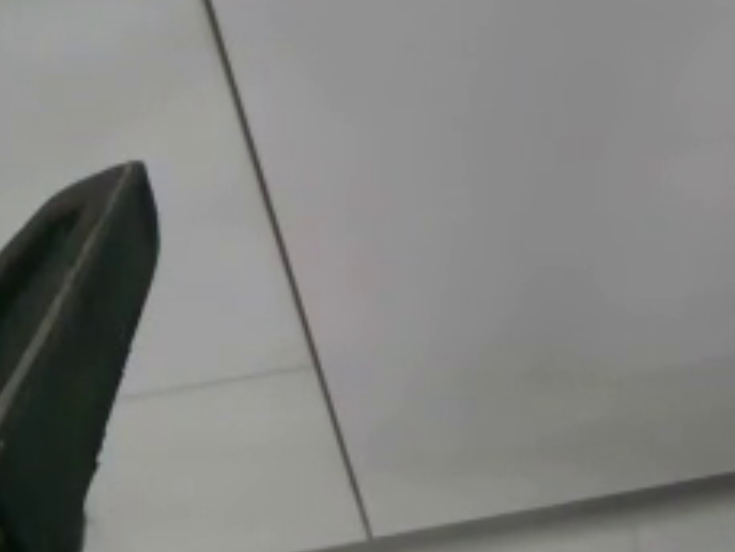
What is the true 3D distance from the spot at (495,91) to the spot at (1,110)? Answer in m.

0.135m

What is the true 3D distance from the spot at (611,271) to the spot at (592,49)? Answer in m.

0.127m

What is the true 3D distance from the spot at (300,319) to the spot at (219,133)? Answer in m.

0.111m

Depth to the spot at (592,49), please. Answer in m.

0.294m

